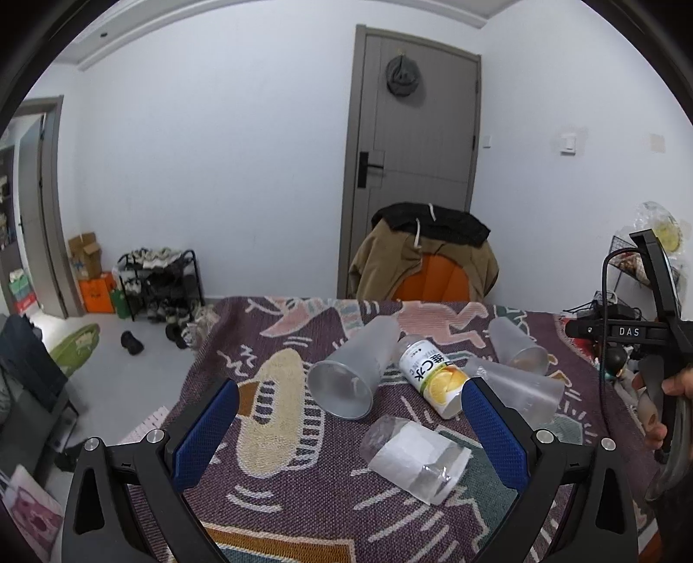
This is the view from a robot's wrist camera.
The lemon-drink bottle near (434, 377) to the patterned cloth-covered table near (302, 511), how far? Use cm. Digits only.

22.4

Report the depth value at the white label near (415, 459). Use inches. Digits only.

8.2

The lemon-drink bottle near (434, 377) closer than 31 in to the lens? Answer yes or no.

yes

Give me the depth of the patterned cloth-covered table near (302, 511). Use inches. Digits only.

7.9

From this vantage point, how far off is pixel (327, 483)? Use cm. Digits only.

23.3

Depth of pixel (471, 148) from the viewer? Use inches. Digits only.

57.2

